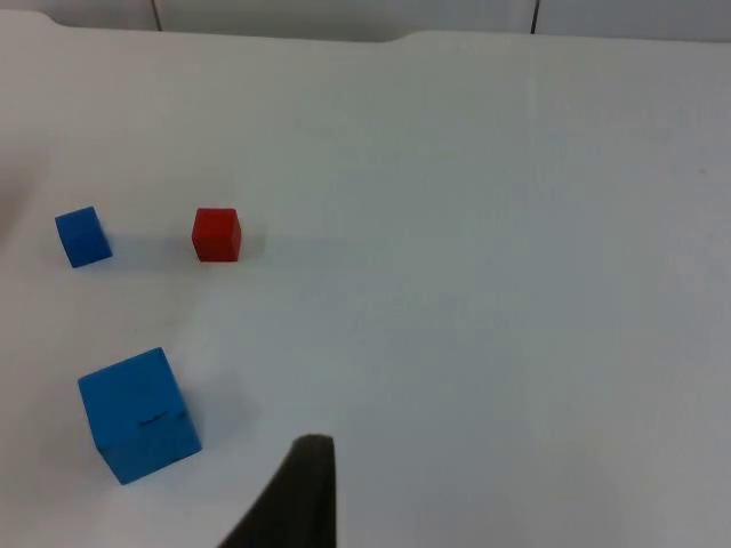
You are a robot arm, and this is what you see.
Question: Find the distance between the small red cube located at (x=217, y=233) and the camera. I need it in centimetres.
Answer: 50.2cm.

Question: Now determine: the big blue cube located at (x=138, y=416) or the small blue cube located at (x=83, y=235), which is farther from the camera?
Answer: The small blue cube.

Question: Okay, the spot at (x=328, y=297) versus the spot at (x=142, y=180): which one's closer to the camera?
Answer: The spot at (x=328, y=297).

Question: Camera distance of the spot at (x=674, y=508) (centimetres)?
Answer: 39.2cm.

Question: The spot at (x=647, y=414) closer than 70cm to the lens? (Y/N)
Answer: Y.

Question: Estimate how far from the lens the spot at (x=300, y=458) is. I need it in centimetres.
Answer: 10.5cm.

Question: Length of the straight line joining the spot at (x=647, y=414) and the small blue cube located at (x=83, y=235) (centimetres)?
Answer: 40.0cm.

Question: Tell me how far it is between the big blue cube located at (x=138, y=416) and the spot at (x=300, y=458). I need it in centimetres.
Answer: 30.4cm.

